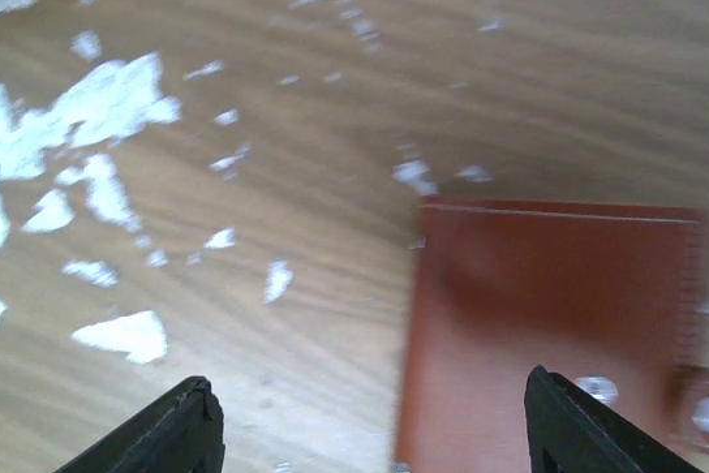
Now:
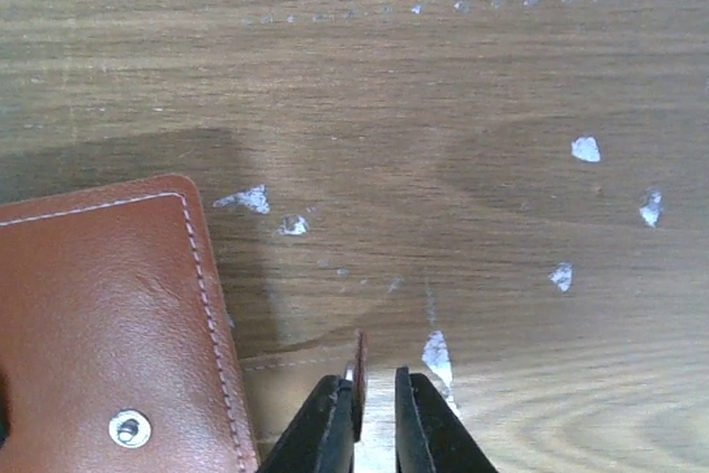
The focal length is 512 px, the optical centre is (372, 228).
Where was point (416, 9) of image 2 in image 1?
out of view
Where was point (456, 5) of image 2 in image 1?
out of view
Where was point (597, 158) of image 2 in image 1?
out of view
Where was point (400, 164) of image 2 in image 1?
out of view
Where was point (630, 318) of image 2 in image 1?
out of view
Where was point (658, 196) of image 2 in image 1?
out of view
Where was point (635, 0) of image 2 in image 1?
out of view
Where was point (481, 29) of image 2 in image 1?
out of view
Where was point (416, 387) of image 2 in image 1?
on the gripper
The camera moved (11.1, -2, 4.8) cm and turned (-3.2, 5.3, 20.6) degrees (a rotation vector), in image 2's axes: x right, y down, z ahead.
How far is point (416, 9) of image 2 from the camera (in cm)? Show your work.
In image 1: out of view, so can't triangulate
Depth by eye ~ 11.8 cm
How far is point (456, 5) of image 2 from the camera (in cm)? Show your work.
In image 1: out of view, so can't triangulate
Depth by eye ~ 11.8 cm
